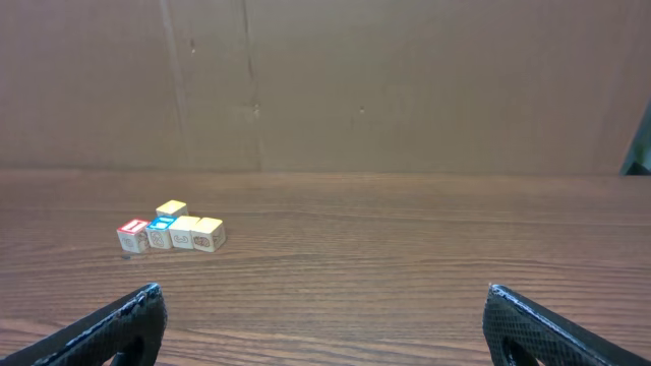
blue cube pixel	x=161, y=233
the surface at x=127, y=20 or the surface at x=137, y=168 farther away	The surface at x=137, y=168
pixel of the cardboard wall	x=326, y=82
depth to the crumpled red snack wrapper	Crumpled red snack wrapper not visible
